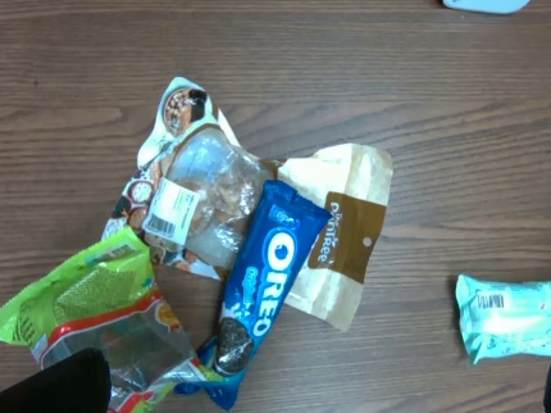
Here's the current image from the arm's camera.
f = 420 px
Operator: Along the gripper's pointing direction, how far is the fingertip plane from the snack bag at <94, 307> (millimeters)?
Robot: 180mm or so.
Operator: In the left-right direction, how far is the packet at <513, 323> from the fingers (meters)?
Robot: Looks like 0.180m to the right.
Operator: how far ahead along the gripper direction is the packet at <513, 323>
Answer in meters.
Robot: 0.239m forward.
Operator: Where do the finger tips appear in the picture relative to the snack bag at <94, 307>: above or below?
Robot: In the picture, the finger tips are below the snack bag at <94, 307>.
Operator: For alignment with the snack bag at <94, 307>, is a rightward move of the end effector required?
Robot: No.
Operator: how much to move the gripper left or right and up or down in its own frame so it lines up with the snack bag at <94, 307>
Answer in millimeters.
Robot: Go 170mm to the left and 118mm down.
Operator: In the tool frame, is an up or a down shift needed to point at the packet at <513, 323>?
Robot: Shift down.
